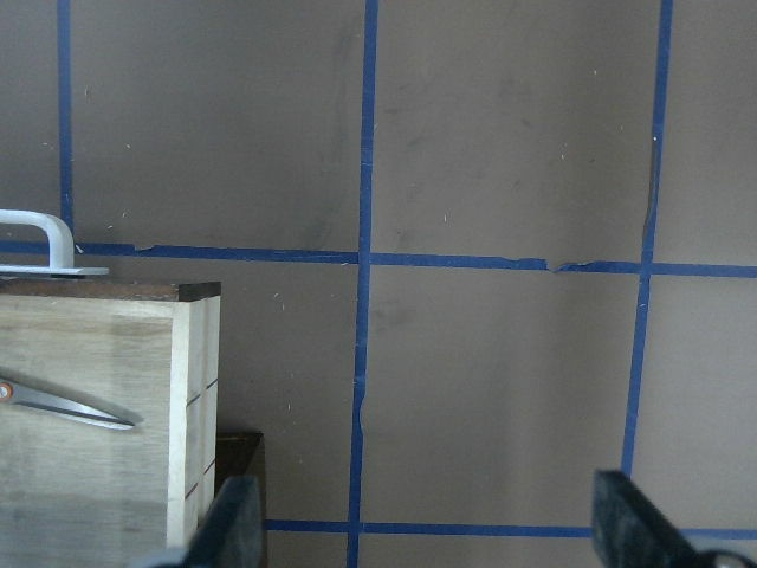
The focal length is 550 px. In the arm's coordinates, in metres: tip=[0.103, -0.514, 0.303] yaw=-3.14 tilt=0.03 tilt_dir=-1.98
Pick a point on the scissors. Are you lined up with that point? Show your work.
Scissors: at (14, 393)
Where the gripper would land: (391, 329)
Error right in the image ≈ -0.239 m
Error up in the image ≈ -0.018 m
Image right, in the arm's axes = (cos(yaw), sin(yaw)) = (cos(-3.14), sin(-3.14)) = (-1.000, -0.002)
Image up, in the arm's axes = (-sin(yaw), cos(yaw)) = (0.002, -1.000)
Move = error right · image right + error up · image up = -0.239 · (-1.000, -0.002) + (-0.018) · (0.002, -1.000) = (0.239, 0.018) m
New position = tip + move = (0.103, -0.514) + (0.239, 0.018) = (0.342, -0.496) m
Length of the move = √(0.239² + 0.018²) = 0.240 m
Lined up (within 0.02 m)? 0.240 ≥ 0.02, so no
